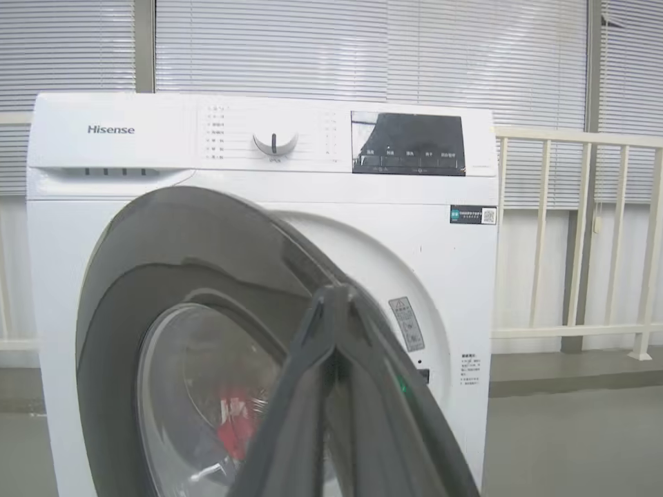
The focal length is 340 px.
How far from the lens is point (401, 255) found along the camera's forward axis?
452 mm

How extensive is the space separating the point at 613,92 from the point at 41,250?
6.163 ft

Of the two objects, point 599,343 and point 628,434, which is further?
point 599,343

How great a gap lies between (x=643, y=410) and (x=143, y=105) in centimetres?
172.3

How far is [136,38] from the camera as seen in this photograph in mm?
1119

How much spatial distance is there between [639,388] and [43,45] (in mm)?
2564

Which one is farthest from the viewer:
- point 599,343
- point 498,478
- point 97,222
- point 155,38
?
point 599,343

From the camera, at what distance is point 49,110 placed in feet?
1.388

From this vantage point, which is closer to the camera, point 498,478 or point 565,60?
point 498,478

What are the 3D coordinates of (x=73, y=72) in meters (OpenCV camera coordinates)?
(-0.891, -0.610, 1.115)

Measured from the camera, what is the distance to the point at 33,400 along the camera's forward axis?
3.702ft

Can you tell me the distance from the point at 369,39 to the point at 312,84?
0.882 feet

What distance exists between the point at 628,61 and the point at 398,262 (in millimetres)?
1613

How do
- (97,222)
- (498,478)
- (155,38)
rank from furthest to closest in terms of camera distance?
(155,38) → (498,478) → (97,222)

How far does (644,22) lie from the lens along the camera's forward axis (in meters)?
1.274

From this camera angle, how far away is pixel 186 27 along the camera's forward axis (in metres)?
1.149

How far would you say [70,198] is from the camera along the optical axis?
1.371 ft

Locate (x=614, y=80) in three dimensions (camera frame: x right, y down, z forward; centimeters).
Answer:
(115.9, -69.0, 129.9)

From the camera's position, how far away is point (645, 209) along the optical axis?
4.564ft

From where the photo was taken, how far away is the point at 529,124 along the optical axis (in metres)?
1.311

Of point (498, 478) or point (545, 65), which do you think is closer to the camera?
point (498, 478)

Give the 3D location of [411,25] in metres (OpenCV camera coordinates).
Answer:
(0.297, -0.829, 1.209)

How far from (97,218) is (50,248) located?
71mm
